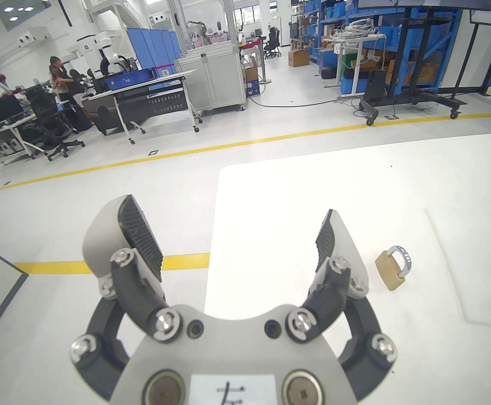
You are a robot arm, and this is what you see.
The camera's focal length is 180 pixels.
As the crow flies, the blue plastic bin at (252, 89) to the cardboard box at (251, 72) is 28.7 cm.
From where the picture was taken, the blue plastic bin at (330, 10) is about 377.0 cm away.
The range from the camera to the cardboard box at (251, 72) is 341.0 cm.
